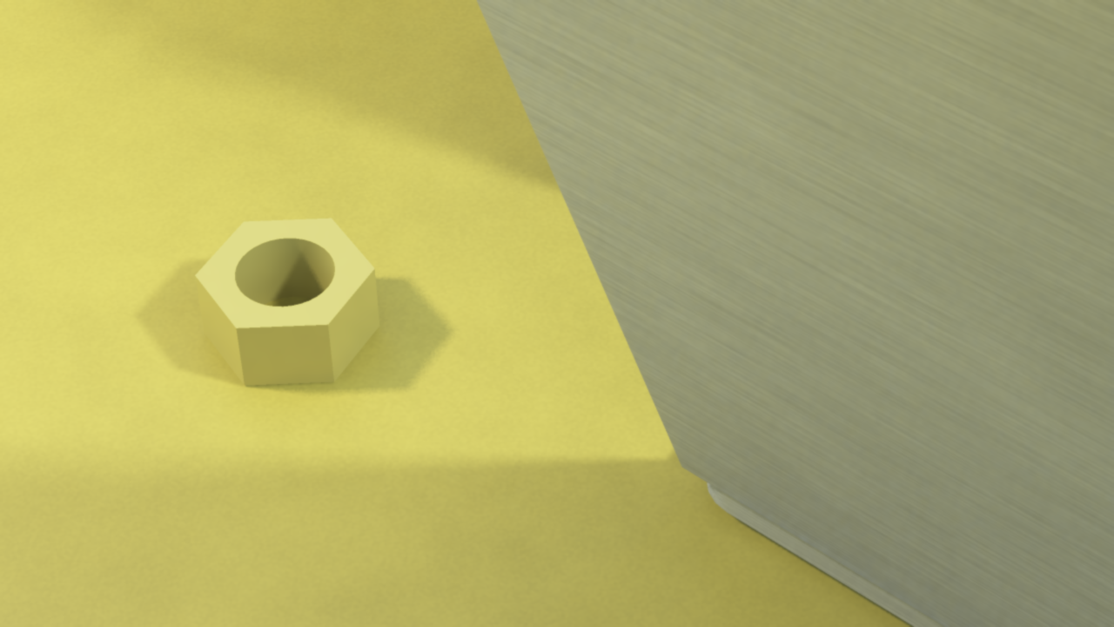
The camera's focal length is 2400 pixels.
Not the length, the width: how wide is the nut?
Options: 1.2 cm | 2.9 cm | 1.9 cm
=> 2.9 cm
Need depth of the nut from the camera.
Options: 67.6 cm | 40.8 cm
=> 40.8 cm
